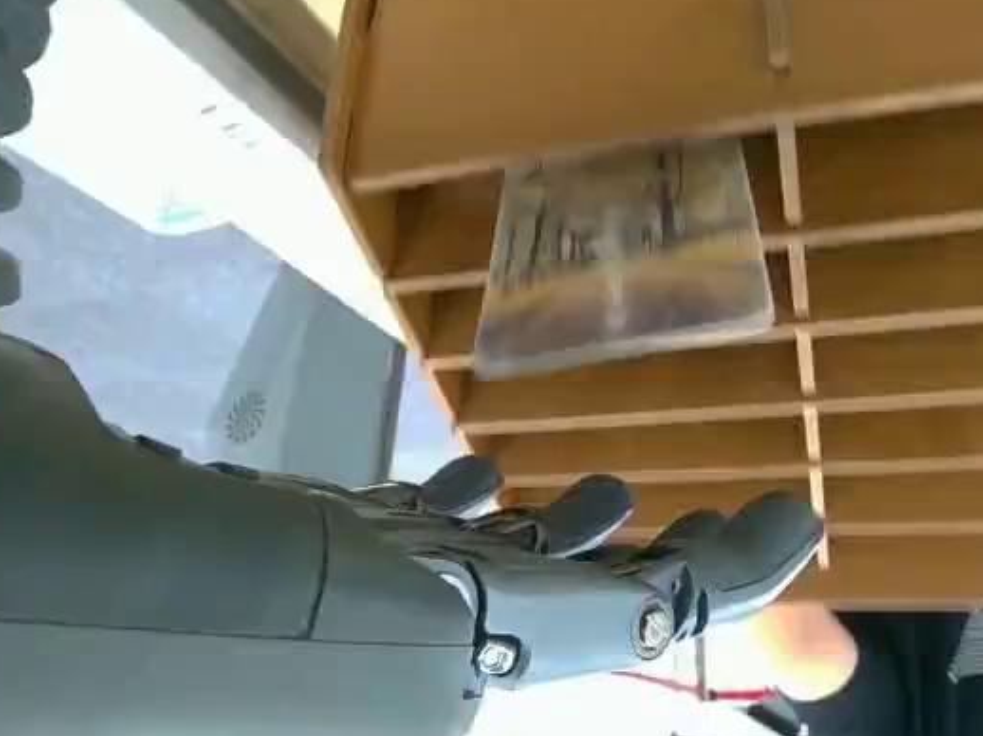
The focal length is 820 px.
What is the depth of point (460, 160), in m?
0.170
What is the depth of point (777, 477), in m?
0.241
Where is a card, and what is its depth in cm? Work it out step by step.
Location: (625, 257)
Edge pixels: (489, 274), (757, 232)
Apparent size = sqrt((757 - 489)^2 + (274 - 232)^2) = 271 px
Real size: about 5.3 cm
Distance from the camera = focal length * real size / apparent size = 820 * 5.3 / 271 = 16.0 cm
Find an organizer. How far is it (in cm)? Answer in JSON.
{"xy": [898, 55], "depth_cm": 14.5}
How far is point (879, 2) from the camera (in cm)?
15.2
